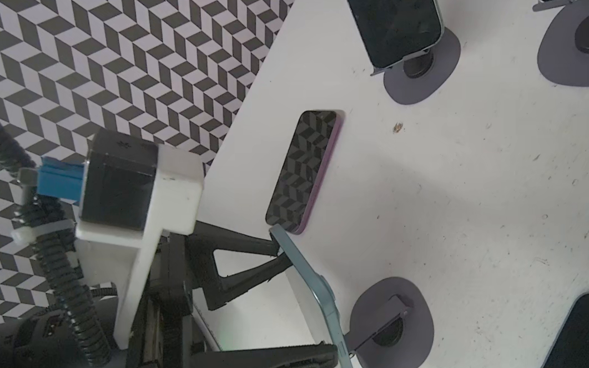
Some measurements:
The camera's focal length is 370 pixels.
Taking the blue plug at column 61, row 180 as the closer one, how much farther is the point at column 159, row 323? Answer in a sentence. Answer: The point at column 159, row 323 is 4 cm farther back.
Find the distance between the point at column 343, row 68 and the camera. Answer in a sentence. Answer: Its depth is about 50 cm.
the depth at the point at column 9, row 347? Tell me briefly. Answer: Around 19 cm.
